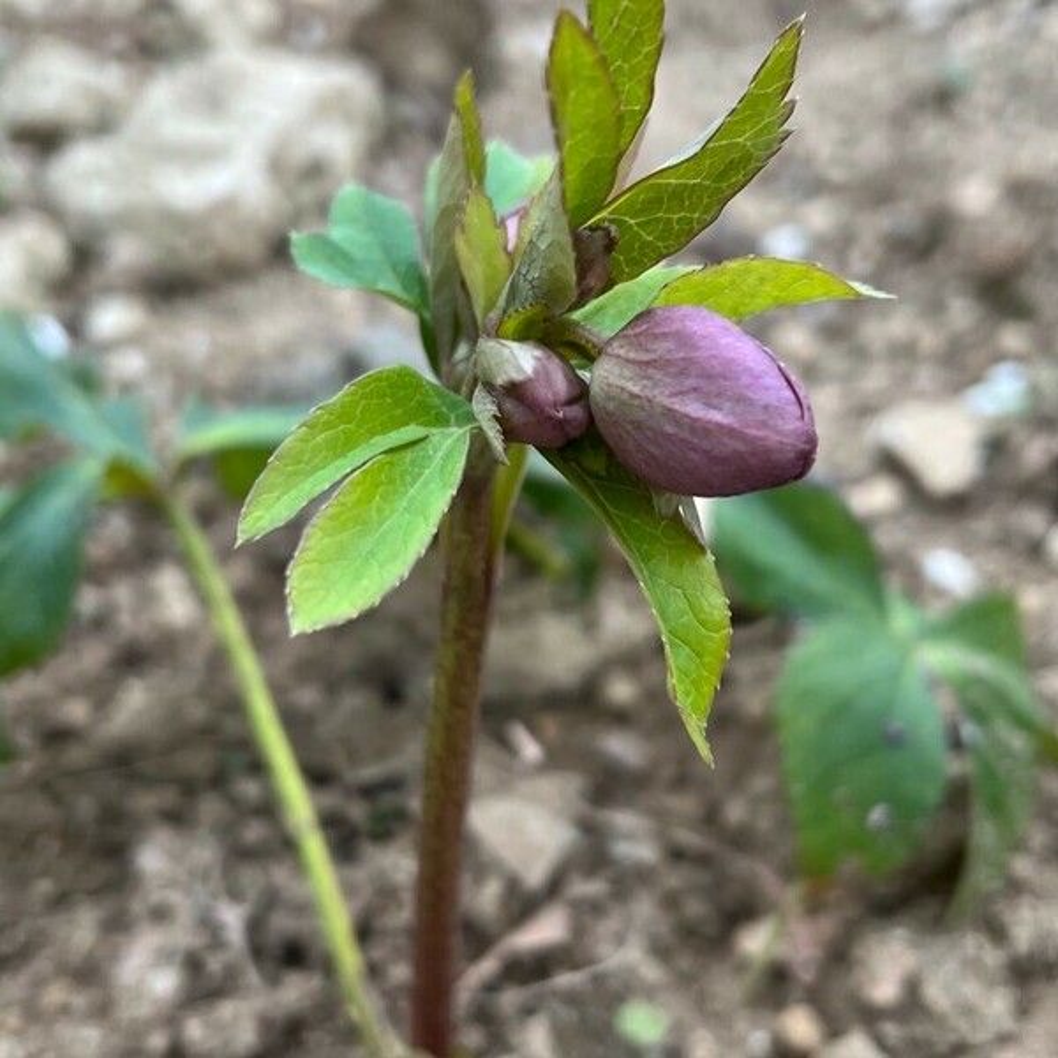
Depth-wise, of the flower stalk at (454, 752) and the green leaf at (660, 575), the nearer is the green leaf.
The object referred to as the white rock at (219, 163) is roughly 4 inches long.
distance from the white rock at (219, 163) to the green leaf at (660, 575) is roughly 15 inches
The white rock at (219, 163) has a depth from the camera of 25 inches.
